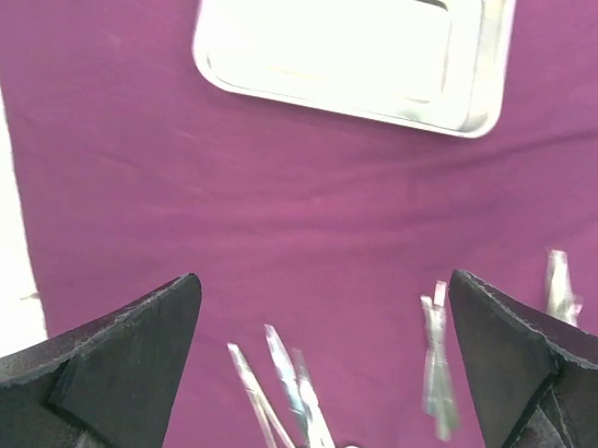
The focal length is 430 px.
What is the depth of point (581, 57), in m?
0.419
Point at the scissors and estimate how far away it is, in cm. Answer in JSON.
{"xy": [288, 401], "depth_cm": 36.4}
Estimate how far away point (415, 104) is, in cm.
38.1
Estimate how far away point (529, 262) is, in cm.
41.3
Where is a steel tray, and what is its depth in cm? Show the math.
Location: (354, 35)
Edges: (200, 1), (508, 45)
Size in the image = √((508 - 200)² + (45 - 1)²) = 311 px
True size ≈ 25.1 cm
Distance from the camera = focal length × true size / size in the image = 430 × 25.1 / 311 = 34.7 cm
